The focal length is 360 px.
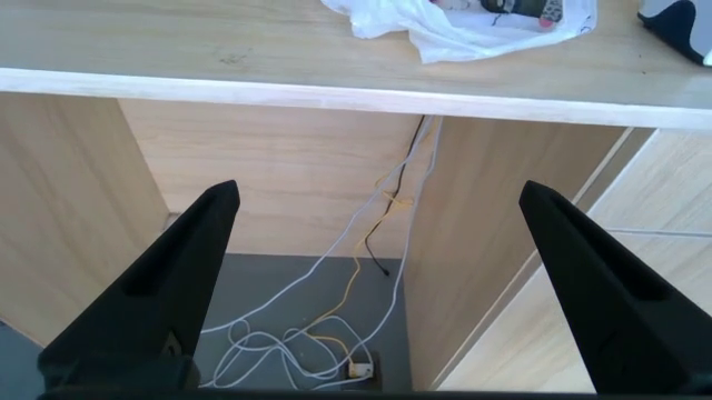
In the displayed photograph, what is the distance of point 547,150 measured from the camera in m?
0.448

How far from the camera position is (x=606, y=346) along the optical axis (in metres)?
0.088

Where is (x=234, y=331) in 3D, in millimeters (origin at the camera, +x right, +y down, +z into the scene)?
(-379, 386, 1164)

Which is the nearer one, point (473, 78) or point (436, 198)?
point (473, 78)

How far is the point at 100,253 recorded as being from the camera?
851 mm

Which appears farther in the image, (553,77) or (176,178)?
(176,178)

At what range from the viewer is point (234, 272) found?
1285mm

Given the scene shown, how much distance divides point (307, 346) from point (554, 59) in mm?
1052

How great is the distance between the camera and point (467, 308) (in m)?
0.689

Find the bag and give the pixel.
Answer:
(466, 27)

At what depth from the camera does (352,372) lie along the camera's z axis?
1101 millimetres

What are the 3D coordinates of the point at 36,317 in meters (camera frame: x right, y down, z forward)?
(-0.589, 0.200, 0.691)

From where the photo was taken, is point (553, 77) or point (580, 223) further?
point (553, 77)

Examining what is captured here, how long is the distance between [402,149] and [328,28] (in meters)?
0.662

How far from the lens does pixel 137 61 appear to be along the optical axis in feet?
0.883

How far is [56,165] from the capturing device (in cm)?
71.1

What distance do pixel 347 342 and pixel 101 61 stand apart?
1.044m

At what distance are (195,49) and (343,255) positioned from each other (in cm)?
108.5
